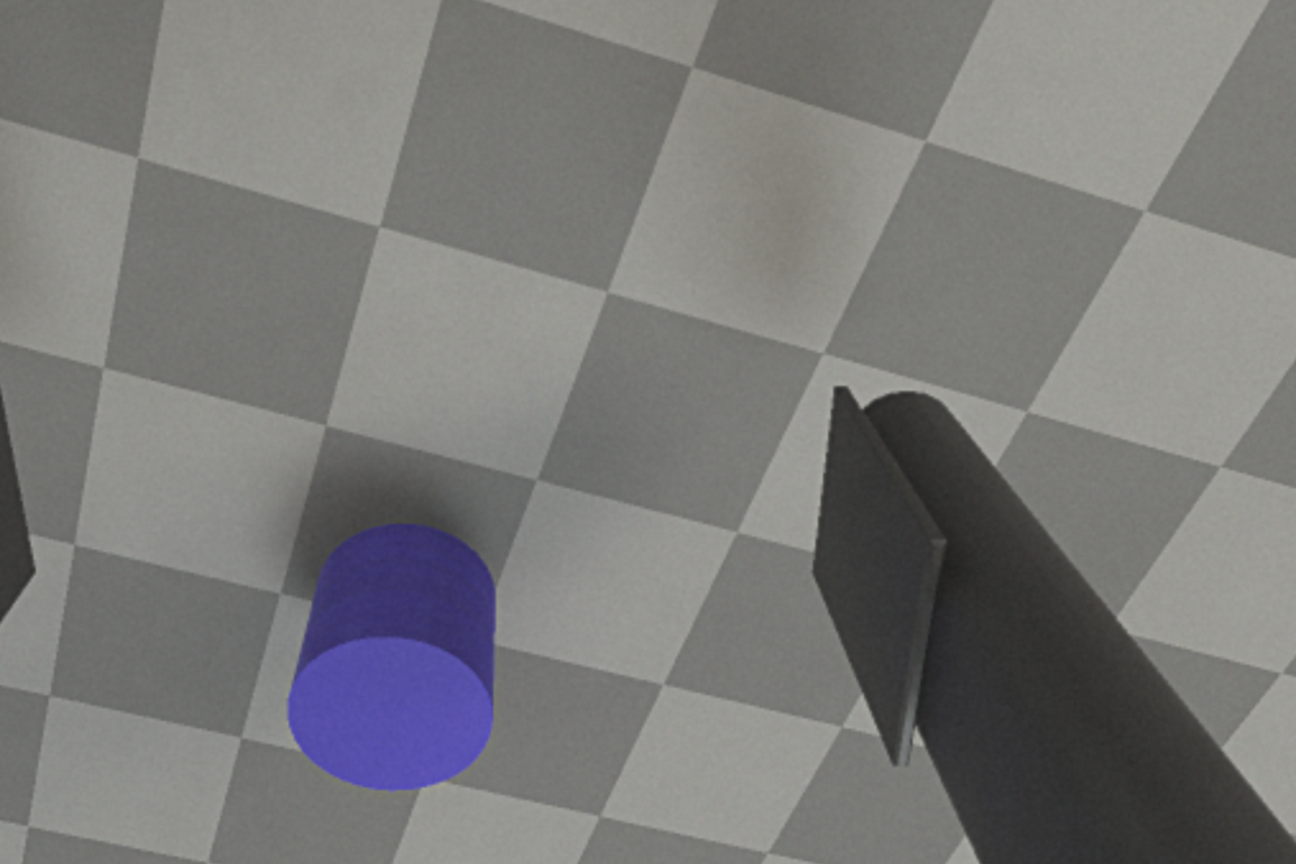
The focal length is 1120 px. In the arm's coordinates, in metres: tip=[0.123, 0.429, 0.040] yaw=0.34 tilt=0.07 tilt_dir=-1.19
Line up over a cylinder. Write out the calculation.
Cylinder: at (397, 660)
Where the gripper would land: (438, 357)
Offset right in the image ≈ -0.005 m
Offset up in the image ≈ -0.028 m
Image right, in the arm's axes = (cos(yaw), sin(yaw)) = (cos(0.34), sin(0.34)) = (0.943, 0.333)
Image up, in the arm's axes = (-sin(yaw), cos(yaw)) = (-0.333, 0.943)
Move = offset right × image right + offset up × image up = -0.005 × (0.943, 0.333) + (-0.028) × (-0.333, 0.943) = (0.005, -0.028) m
Goal = tip + move = (0.123, 0.429) + (0.005, -0.028) = (0.128, 0.401) m
Length of the move = √(0.005² + (-0.028)²) = 0.028 m
Lined up already (within 0.02 m)? 0.028 ≥ 0.02, so no
